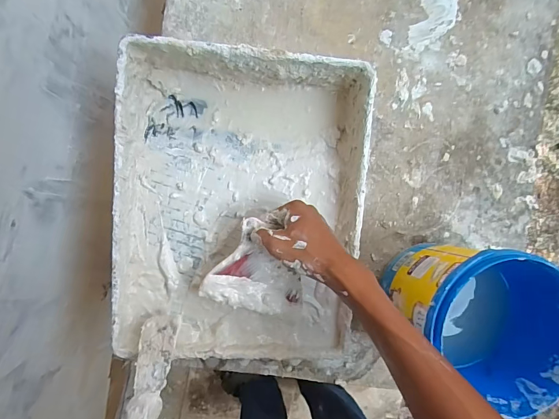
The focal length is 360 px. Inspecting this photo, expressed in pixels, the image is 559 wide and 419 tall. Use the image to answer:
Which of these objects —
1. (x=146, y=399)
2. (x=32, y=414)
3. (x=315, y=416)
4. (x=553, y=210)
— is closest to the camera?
(x=146, y=399)

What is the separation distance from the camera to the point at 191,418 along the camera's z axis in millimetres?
997

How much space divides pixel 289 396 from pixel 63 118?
91.8cm

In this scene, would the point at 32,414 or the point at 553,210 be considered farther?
the point at 553,210

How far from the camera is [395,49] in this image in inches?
19.82

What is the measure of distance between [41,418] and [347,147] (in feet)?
1.93

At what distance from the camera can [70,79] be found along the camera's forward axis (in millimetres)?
424

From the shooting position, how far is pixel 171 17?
18.42 inches

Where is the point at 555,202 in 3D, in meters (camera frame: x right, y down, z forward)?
(0.968, -0.024, 1.273)

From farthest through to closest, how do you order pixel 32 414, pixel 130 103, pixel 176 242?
pixel 32 414 → pixel 176 242 → pixel 130 103

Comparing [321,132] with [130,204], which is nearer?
[130,204]

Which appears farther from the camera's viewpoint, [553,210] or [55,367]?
[553,210]

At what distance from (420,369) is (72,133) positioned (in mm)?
462

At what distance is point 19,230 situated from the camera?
1.277 ft

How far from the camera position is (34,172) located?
0.39 m

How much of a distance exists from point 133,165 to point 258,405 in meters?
0.59

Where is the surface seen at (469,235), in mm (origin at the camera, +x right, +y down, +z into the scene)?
(272, 37, 518)

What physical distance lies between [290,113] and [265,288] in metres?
0.23

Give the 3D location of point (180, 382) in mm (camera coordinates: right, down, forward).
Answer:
(-271, 473, 992)

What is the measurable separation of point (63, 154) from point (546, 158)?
1.47 metres

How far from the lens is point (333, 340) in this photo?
45.4 centimetres

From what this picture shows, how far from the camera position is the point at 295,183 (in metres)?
0.46

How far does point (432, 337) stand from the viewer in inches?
13.59
